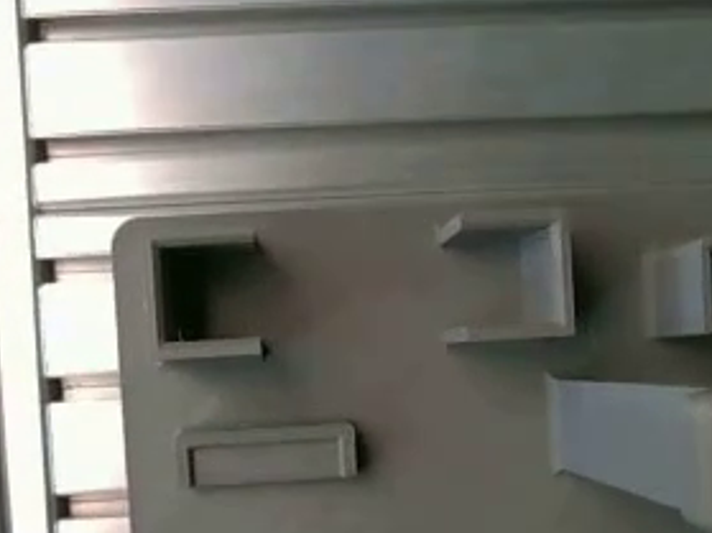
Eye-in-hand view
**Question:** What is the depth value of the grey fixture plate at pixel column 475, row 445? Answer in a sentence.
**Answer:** From the lens, the grey fixture plate at pixel column 475, row 445 is about 335 millimeters away.

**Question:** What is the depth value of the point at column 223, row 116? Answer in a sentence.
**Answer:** From the lens, the point at column 223, row 116 is about 345 millimeters away.

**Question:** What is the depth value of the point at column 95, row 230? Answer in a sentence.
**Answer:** From the lens, the point at column 95, row 230 is about 338 millimeters away.

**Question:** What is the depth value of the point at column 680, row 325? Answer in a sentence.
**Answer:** From the lens, the point at column 680, row 325 is about 322 millimeters away.

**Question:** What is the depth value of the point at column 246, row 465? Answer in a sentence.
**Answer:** From the lens, the point at column 246, row 465 is about 320 millimeters away.

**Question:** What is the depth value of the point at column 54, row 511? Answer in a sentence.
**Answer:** From the lens, the point at column 54, row 511 is about 330 millimeters away.

